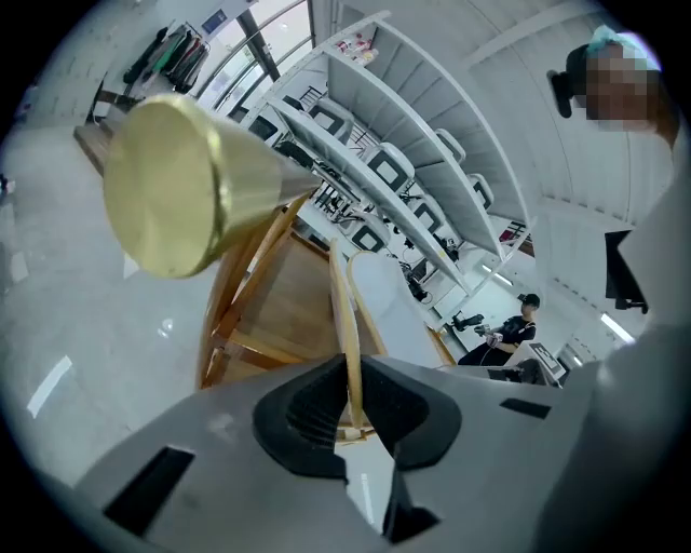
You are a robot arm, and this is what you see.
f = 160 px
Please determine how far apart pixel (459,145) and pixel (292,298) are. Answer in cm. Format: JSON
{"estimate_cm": 139.8}

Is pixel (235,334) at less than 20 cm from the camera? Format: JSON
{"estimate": true}

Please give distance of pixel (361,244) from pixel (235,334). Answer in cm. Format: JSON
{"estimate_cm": 106.5}

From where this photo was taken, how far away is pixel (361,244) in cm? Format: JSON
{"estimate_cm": 112.8}

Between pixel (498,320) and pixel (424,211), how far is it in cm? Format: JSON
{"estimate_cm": 479.1}

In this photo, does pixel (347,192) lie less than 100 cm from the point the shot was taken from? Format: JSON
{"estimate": false}

